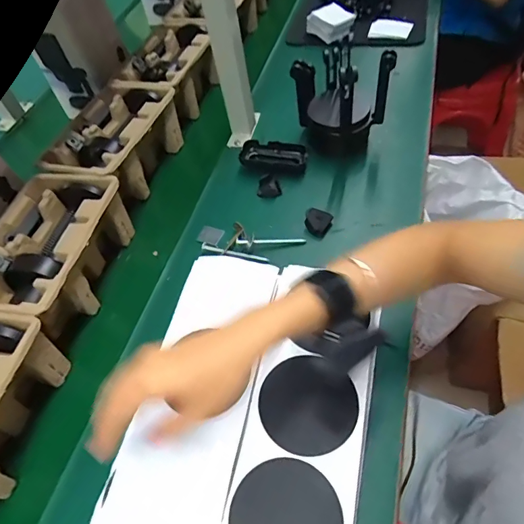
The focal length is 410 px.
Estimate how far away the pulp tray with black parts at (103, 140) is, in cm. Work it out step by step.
Edge pixels: (39, 167), (174, 90)
Physical span ≈ 25.8 cm
Span in the image = √((174 − 39)² + (167 − 90)²) = 155 px
Depth = focal length × physical span / span in the image = 410 × 25.8 / 155 = 68.2 cm
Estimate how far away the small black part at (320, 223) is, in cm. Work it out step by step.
Edge pixels: (305, 215), (332, 224)
Physical span ≈ 4.1 cm
Span in the image = √((332 − 305)² + (224 − 215)²) = 28 px
Depth = focal length × physical span / span in the image = 410 × 4.1 / 28 = 60.0 cm
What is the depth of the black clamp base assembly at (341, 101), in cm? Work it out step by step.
Edge pixels: (345, 36), (345, 154)
Physical span ≈ 18.6 cm
Span in the image = 154 − 36 = 118 px
Depth = focal length × physical span / span in the image = 410 × 18.6 / 118 = 64.6 cm
